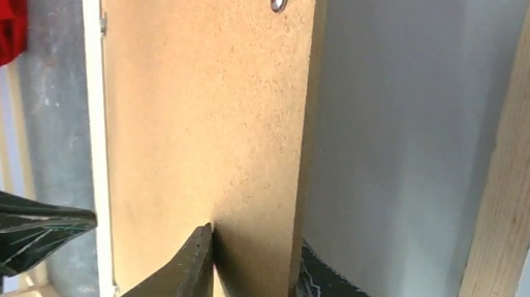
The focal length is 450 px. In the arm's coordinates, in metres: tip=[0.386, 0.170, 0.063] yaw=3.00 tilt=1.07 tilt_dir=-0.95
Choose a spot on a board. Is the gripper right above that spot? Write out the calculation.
Board: pixel (211, 59)
Where the gripper would land: (354, 209)
Offset right in the picture: about 0.000 m
Offset up in the picture: about 0.056 m
Picture right, in the arm's axes = (cos(yaw), sin(yaw)) = (cos(3.00), sin(3.00)) = (-0.990, 0.141)
Picture up, in the arm's axes = (-sin(yaw), cos(yaw)) = (-0.141, -0.990)
Move = offset right * picture right + offset up * picture up = 0.000 * (-0.990, 0.141) + 0.056 * (-0.141, -0.990) = (-0.008, -0.055) m
Goal = tip + move = (0.386, 0.170) + (-0.008, -0.055) = (0.378, 0.115) m
Distance to move = sqrt((-0.008)^2 + (-0.055)^2) = 0.056 m
Lined up (within 0.02 m)? 0.056 >= 0.02, so no
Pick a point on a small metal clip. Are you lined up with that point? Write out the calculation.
Small metal clip: pixel (278, 5)
Where the gripper would land: (354, 209)
Offset right in the picture: about 0.037 m (measured in the arm's xy plane; from this camera angle, the point appears left of the landing spot)
Offset up in the picture: about 0.065 m
Picture right, in the arm's axes = (cos(yaw), sin(yaw)) = (cos(3.00), sin(3.00)) = (-0.990, 0.141)
Picture up, in the arm's axes = (-sin(yaw), cos(yaw)) = (-0.141, -0.990)
Move = offset right * picture right + offset up * picture up = 0.037 * (-0.990, 0.141) + 0.065 * (-0.141, -0.990) = (-0.046, -0.059) m
Goal = tip + move = (0.386, 0.170) + (-0.046, -0.059) = (0.340, 0.111) m
Distance to move = sqrt((-0.046)^2 + (-0.059)^2) = 0.075 m
Lined up (within 0.02 m)? 0.075 >= 0.02, so no
